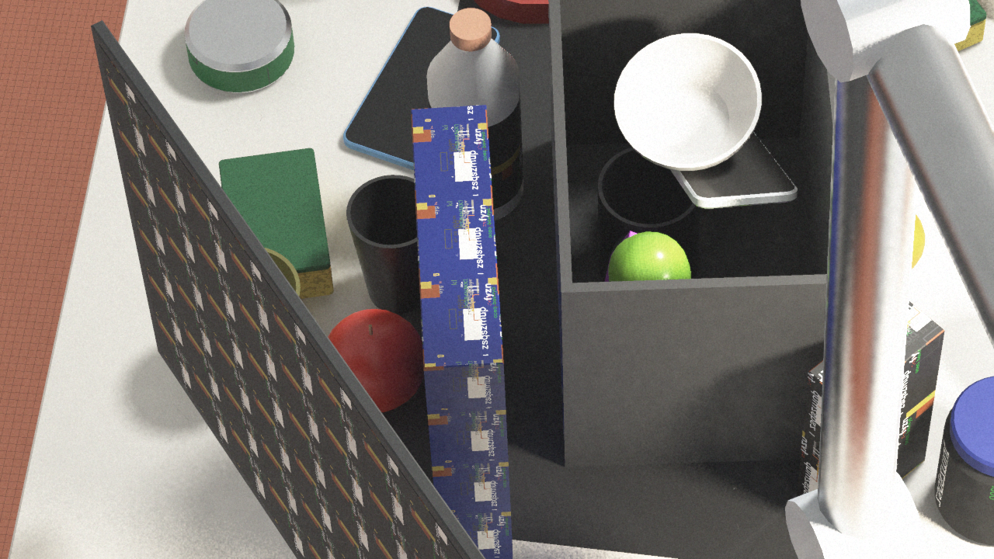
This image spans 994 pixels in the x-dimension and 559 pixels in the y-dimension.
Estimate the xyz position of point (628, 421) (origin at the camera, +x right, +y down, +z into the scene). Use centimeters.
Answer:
(9.3, 10.1, 224.7)

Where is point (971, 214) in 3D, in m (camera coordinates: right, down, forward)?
(0.242, -0.033, 1.615)

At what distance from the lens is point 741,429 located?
88.91 inches

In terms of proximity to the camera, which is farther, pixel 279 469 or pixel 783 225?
pixel 783 225

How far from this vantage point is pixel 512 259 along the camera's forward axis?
7.883 feet

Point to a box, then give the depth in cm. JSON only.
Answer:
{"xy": [462, 321], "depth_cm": 204.0}

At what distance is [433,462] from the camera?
6.930ft

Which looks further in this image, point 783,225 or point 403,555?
point 783,225

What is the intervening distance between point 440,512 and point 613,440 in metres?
0.568

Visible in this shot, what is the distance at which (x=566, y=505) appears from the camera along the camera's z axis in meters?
2.275

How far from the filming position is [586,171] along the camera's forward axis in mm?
2446

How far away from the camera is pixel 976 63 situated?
2.501m

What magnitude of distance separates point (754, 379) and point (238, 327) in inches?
17.13

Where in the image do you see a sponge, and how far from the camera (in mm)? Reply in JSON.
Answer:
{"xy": [283, 210], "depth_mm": 2387}

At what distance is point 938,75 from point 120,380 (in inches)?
35.51

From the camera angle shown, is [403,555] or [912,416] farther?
[912,416]

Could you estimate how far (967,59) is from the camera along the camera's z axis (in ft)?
8.215

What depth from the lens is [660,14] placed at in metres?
2.335

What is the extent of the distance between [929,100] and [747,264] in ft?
2.533
